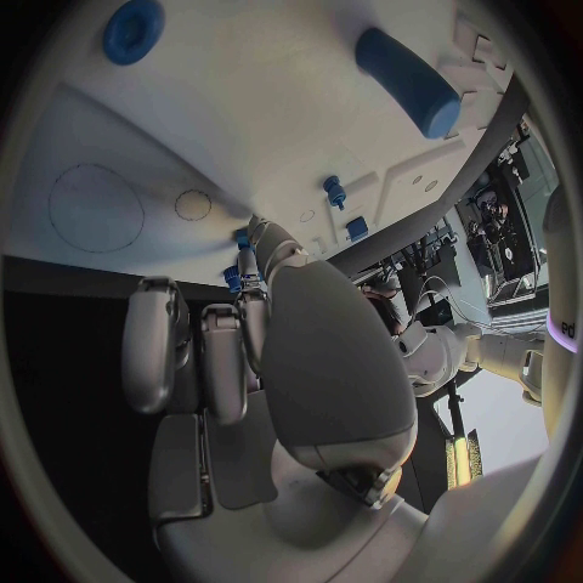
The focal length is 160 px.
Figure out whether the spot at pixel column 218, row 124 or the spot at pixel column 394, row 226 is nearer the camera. The spot at pixel column 218, row 124.
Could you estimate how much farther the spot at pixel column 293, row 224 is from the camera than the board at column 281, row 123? 99 mm.
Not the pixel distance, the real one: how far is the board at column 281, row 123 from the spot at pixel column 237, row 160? 24 mm.
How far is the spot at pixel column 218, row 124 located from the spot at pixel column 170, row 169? 36 mm.
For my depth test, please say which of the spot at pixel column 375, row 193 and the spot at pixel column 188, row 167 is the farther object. The spot at pixel column 375, row 193.
